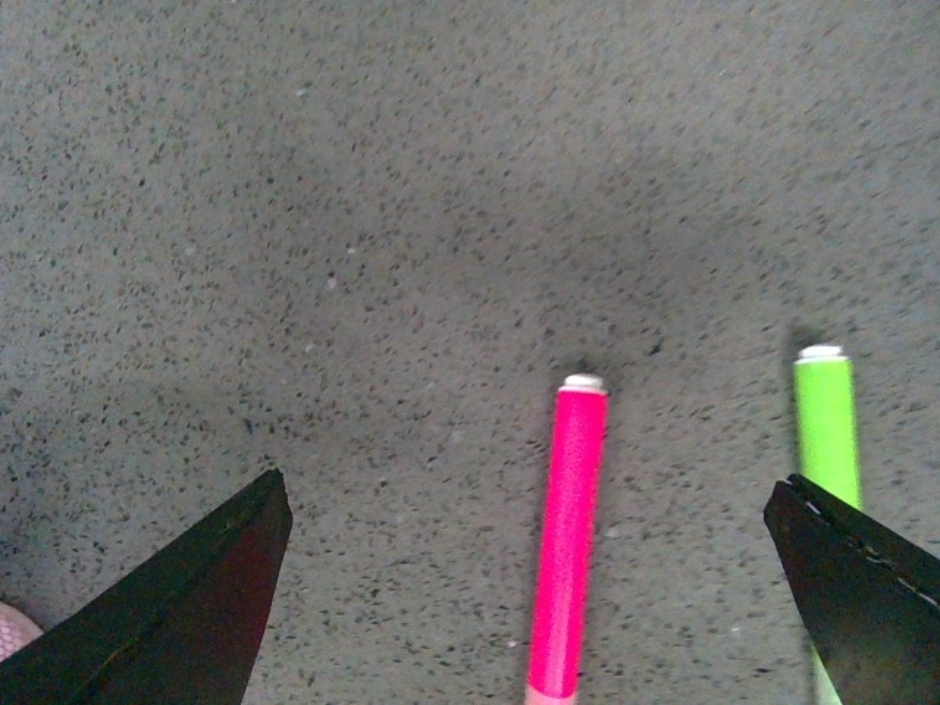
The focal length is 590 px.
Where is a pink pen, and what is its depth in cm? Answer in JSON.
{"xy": [579, 410], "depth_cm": 17.8}
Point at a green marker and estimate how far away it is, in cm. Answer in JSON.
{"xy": [827, 436], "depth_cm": 17.2}
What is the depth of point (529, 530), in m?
0.183
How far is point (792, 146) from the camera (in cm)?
19.5
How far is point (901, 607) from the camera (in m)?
0.072
